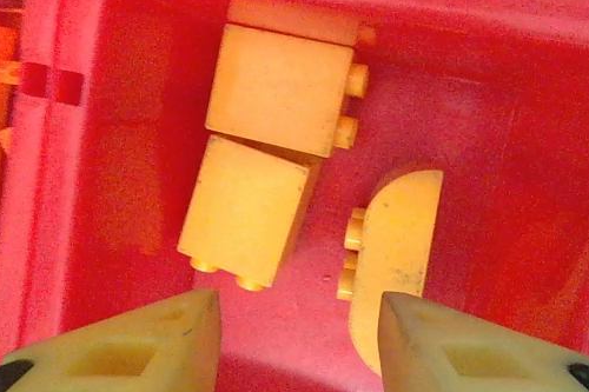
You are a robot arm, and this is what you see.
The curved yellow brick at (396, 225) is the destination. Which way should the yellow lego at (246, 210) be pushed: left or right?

right

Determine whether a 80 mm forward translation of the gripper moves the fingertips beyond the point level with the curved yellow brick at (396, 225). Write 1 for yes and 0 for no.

1

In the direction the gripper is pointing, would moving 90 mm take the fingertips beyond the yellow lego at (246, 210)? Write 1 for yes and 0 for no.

1

